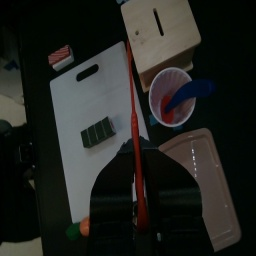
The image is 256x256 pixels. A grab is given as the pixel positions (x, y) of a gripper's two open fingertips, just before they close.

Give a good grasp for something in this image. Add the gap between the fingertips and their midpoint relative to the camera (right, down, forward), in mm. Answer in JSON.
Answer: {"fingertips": [[98, 153], [101, 115]], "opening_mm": 88, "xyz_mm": [-88, 14, 474]}

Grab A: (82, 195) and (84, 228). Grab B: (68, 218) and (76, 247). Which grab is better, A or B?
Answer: B

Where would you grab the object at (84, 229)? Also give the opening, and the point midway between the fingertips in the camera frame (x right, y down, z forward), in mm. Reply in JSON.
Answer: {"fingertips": [[77, 216], [82, 240]], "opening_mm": 51, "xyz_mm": [-143, 218, 450]}

